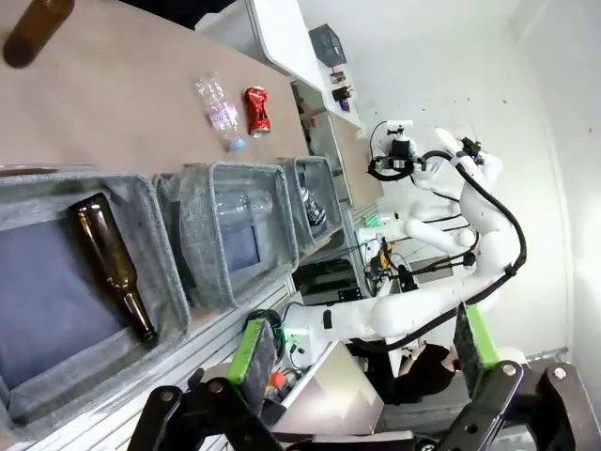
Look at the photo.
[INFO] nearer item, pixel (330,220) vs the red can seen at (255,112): red can seen at (255,112)
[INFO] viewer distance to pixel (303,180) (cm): 101.0
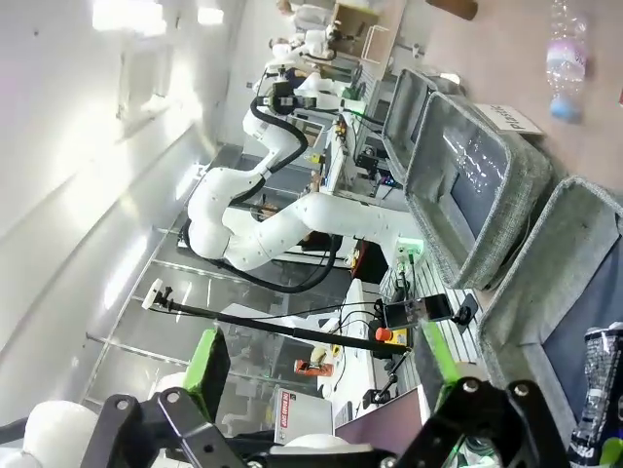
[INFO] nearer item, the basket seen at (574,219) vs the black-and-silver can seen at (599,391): black-and-silver can
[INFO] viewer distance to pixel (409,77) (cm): 84.5
